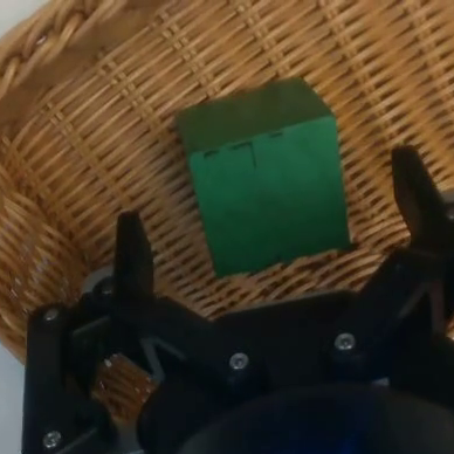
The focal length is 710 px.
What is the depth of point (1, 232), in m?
0.281
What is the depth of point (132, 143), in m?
0.285
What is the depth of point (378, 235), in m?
0.309
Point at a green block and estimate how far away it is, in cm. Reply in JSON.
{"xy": [261, 146], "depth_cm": 23.2}
